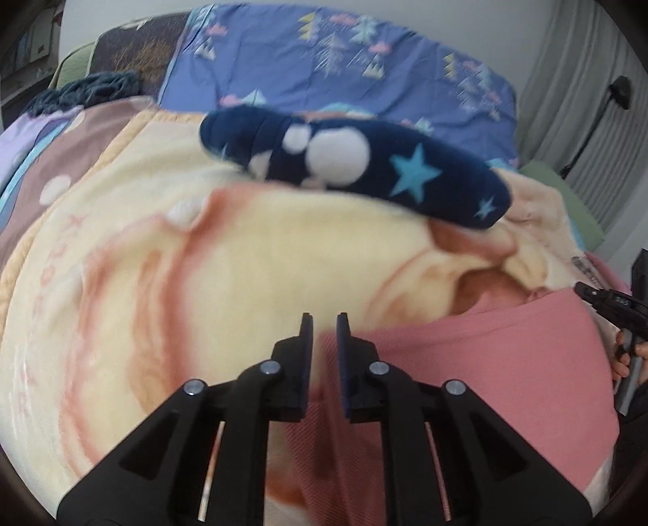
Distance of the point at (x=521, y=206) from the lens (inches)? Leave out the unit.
18.4

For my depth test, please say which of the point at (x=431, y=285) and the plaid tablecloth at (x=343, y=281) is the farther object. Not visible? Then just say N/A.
N/A

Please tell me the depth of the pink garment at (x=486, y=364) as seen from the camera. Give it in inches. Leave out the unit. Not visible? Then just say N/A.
5.8

